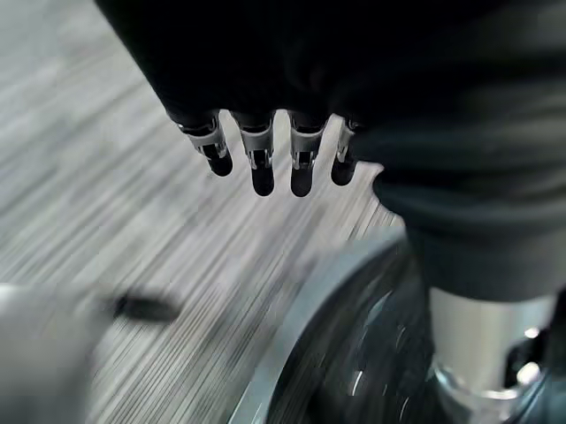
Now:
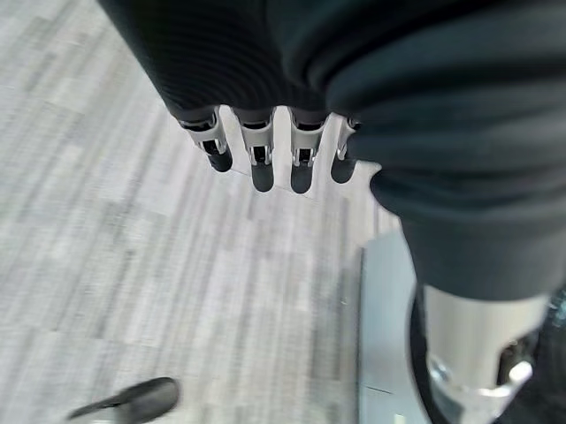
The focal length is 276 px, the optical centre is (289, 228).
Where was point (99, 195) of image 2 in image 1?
[43, 124]
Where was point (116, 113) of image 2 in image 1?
[104, 65]
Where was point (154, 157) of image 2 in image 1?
[117, 114]
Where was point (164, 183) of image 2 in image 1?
[113, 139]
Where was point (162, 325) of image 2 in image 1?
[26, 269]
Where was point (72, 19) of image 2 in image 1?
out of view
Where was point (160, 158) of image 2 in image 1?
[123, 117]
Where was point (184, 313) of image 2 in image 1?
[56, 267]
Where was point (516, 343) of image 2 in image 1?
on the gripper
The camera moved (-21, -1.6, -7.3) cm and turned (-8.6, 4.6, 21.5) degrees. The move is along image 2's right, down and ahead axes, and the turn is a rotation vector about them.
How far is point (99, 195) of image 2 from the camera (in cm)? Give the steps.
In image 1: (43, 124)
Lens distortion: small
Without the rotation = (43, 124) rotated by (8.6, -4.6, -21.5) degrees = (-46, 182)
Shift in x = -46 - 99 = -145 px
Pixels from centre = -46 - 289 = -335 px
Depth = (focal length * move right - pixels from centre * move ahead) / shift = (276 * (-21) - (-335) * (-7.3)) / (-145) = (-5796 - 2445.5) / (-145) = -8241.5 / (-145) = 56.8 cm
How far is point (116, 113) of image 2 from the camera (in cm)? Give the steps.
In image 1: (104, 65)
Lens distortion: small
Without the rotation = (104, 65) rotated by (8.6, -4.6, -21.5) degrees = (-13, 91)
Shift in x = -13 - 116 = -129 px
Pixels from centre = -13 - 289 = -302 px
Depth = (focal length * move right - pixels from centre * move ahead) / shift = (276 * (-21) - (-302) * (-7.3)) / (-129) = (-5796 - 2204.6) / (-129) = -8000.6 / (-129) = 62.0 cm
